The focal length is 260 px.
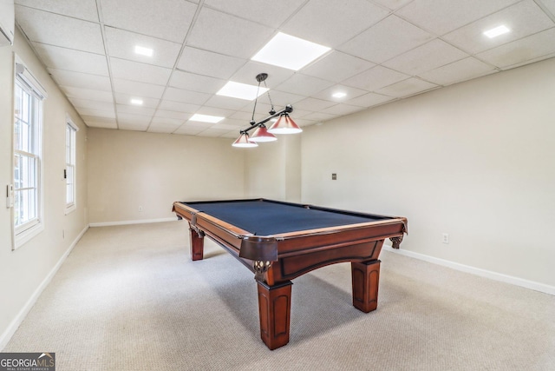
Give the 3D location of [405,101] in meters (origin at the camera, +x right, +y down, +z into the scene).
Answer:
(1.90, -1.25, 3.87)

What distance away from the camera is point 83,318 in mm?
2127

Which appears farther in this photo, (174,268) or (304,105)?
(304,105)

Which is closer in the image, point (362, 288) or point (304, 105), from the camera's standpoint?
point (362, 288)

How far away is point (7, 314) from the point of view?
1.85 metres

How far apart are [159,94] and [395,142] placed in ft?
11.7

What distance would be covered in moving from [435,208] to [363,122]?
1.82 metres

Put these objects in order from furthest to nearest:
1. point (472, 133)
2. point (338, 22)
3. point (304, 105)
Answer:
point (304, 105) → point (472, 133) → point (338, 22)

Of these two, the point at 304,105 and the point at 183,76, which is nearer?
the point at 183,76

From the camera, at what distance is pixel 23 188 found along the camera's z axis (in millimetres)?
2385

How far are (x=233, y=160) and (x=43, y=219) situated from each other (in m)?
5.38

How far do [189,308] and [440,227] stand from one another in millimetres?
3254

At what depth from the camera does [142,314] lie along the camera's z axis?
2.22 m

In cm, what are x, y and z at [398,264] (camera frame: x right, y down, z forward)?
(163, 106, 352)

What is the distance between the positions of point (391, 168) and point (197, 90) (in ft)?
10.2

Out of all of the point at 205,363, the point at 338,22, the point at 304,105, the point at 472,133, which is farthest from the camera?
the point at 304,105

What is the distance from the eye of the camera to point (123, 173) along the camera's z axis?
6465 millimetres

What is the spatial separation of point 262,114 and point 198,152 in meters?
3.21

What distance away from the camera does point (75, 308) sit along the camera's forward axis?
2283 millimetres

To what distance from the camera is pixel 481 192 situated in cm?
311

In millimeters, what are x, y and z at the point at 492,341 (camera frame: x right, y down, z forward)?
(1529, 1101, 1850)

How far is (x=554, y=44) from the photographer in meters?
2.32

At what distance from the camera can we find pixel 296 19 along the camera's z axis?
6.48 ft
